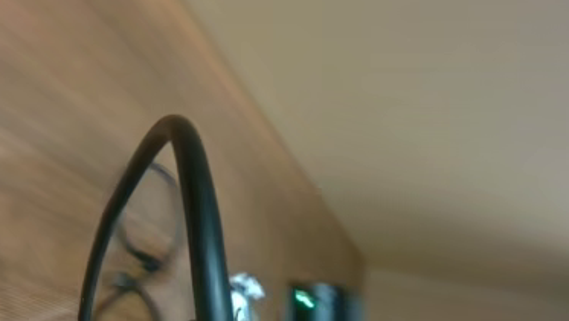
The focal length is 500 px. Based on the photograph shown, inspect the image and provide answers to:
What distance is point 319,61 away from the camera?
1.947 feet

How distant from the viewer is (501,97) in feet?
1.88

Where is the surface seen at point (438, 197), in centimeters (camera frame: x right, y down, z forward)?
(24.4, 6.0, 82.6)

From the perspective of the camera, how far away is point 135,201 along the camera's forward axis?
495 mm

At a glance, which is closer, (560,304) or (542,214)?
(542,214)

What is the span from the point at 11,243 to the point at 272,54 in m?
0.36

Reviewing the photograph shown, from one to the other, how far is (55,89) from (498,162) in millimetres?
561

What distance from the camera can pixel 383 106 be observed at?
64.2 cm

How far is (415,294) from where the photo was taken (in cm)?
115.3

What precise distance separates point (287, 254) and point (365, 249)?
1.181ft

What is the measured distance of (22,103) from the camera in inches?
14.76

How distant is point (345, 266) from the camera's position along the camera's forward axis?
107.2 centimetres

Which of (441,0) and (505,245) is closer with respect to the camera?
(441,0)

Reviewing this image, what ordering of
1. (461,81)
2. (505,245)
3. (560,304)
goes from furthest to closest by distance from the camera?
(560,304)
(505,245)
(461,81)

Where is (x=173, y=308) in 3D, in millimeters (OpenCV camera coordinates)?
(-129, 170, 557)

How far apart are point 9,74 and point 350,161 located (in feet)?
1.75

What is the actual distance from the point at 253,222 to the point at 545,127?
381 mm

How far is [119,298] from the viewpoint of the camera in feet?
1.58

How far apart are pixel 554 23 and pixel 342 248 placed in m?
0.66

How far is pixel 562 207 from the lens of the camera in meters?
0.75

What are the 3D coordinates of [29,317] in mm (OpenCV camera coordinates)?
(-212, 131, 387)

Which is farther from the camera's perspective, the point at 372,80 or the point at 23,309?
the point at 372,80

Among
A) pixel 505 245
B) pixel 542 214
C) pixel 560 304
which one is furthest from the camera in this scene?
pixel 560 304
